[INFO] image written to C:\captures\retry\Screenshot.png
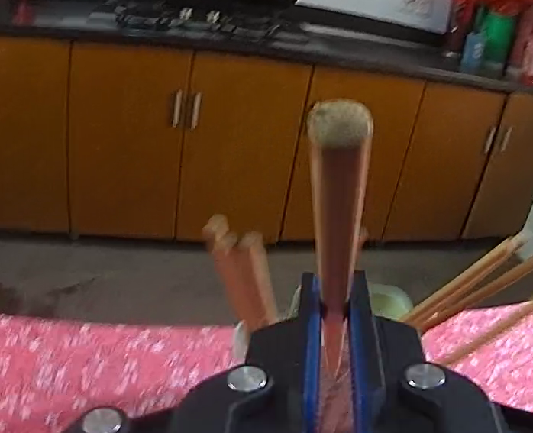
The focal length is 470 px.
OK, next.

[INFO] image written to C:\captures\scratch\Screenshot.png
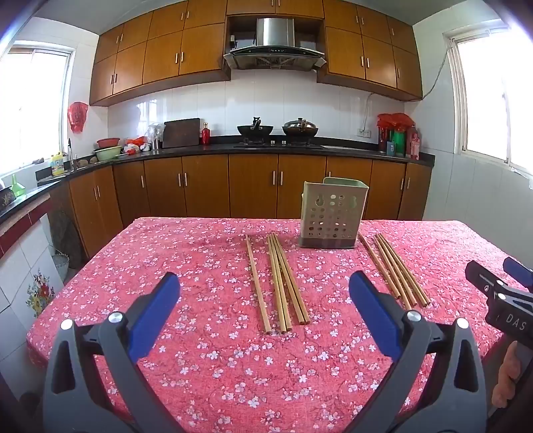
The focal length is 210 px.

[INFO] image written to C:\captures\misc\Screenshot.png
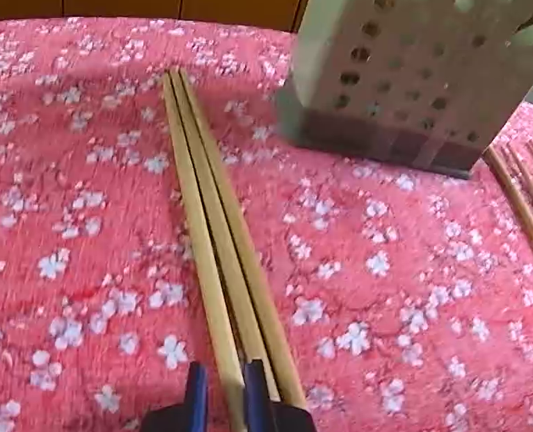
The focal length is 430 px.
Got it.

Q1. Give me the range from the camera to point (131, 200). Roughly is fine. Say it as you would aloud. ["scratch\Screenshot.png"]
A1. One hundred fifty-eight centimetres.

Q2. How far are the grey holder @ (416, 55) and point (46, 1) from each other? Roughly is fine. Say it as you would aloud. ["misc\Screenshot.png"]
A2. One hundred thirty centimetres.

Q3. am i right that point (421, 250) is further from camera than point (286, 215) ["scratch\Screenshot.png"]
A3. No.

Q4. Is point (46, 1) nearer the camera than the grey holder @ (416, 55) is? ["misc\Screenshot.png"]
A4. No.

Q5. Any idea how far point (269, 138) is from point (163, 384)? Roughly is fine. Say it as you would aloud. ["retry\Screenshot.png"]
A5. One hundred fifteen centimetres.

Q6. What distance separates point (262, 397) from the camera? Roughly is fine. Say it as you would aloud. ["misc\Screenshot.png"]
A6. Nine centimetres.

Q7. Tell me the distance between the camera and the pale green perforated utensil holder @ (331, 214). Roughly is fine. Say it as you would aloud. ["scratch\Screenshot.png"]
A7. Thirty-nine centimetres.

